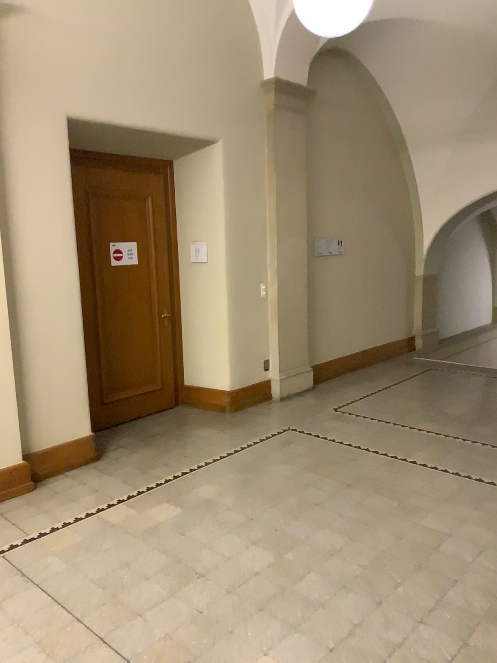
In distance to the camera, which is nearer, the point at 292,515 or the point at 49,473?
the point at 292,515

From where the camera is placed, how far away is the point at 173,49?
15.5 feet

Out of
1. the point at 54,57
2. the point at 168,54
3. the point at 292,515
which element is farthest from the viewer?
the point at 168,54

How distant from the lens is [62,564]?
296cm

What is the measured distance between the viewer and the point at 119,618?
2.52 meters

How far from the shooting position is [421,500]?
3559 mm

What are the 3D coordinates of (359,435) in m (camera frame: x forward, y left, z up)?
(4.78, -0.98, -0.97)

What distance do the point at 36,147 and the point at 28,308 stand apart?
3.72ft

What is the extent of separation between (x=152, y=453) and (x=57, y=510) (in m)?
1.07

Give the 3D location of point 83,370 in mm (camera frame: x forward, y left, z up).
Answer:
(4375, 1313, -368)

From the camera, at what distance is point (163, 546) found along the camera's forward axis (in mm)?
3111

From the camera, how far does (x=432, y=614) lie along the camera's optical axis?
251cm

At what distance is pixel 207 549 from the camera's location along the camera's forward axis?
10.1ft

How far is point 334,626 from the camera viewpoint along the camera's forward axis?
244cm

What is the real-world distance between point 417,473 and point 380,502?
21.4 inches

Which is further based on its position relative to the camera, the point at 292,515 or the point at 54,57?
the point at 54,57

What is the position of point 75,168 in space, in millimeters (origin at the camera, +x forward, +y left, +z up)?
(4699, 1477, 1335)

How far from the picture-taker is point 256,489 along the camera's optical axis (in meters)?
3.80

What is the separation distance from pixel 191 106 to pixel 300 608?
404 cm

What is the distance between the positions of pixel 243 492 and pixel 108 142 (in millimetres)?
3072

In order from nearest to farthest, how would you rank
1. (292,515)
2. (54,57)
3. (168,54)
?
(292,515) < (54,57) < (168,54)

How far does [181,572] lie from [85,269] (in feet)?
9.46
